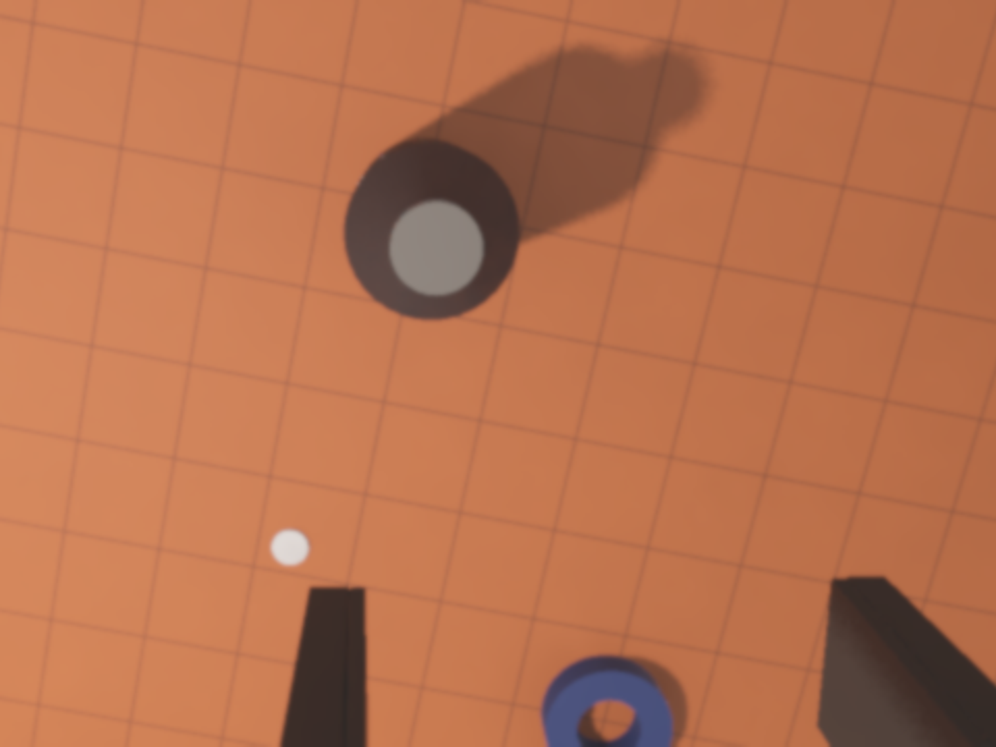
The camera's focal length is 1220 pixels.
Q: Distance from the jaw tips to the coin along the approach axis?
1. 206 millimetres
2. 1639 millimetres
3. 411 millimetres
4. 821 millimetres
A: 3
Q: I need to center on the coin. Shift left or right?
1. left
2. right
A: 1
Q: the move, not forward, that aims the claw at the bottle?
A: Left by 9 millimetres; up by 16 millimetres.
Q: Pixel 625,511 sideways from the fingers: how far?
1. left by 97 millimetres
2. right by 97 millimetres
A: 2
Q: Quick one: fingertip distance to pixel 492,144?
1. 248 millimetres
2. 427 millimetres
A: 2
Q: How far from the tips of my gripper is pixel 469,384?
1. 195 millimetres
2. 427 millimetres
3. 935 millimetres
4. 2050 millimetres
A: 2
